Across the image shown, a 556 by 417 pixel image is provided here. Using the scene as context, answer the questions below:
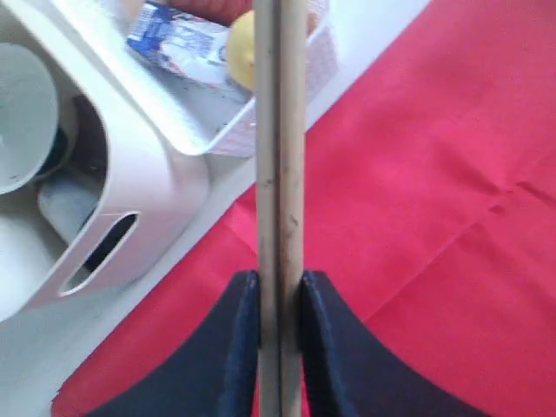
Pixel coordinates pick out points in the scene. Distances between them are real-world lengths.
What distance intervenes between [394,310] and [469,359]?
0.06m

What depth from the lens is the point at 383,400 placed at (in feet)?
0.21

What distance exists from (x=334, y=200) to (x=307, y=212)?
24 millimetres

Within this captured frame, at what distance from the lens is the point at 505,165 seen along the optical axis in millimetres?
303

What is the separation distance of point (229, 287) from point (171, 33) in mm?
292

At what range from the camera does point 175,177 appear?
317mm

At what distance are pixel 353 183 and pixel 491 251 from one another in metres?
0.11

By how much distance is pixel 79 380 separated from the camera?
0.39m

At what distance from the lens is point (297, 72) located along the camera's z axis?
10.1 centimetres

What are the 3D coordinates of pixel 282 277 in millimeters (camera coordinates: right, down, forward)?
(2, 23, 111)

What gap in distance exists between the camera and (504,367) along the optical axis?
0.30m

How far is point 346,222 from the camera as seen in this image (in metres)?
0.34

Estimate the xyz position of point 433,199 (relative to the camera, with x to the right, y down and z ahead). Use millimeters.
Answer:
(116, 8, 318)

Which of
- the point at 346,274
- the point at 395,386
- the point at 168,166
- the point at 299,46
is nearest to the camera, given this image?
the point at 395,386

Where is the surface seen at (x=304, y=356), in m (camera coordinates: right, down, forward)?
(0.007, 0.040, 0.101)

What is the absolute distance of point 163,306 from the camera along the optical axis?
373 mm

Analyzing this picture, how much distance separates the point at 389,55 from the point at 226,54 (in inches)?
5.05

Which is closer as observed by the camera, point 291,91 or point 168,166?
point 291,91

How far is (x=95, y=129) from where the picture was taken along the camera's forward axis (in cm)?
37.5

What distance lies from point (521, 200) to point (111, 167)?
0.27 metres

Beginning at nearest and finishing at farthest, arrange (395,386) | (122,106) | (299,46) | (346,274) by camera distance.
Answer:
(395,386) → (299,46) → (122,106) → (346,274)

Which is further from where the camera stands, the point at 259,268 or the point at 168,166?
the point at 168,166

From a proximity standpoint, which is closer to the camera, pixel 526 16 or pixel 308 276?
pixel 308 276
